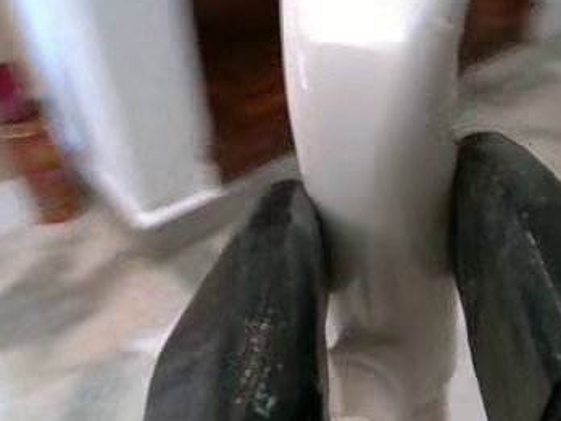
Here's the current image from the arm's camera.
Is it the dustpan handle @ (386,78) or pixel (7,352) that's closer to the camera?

The dustpan handle @ (386,78).

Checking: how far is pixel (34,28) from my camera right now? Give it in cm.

117.2 centimeters.

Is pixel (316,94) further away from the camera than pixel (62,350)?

No.

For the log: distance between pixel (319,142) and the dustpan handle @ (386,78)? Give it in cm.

1.2 centimeters.

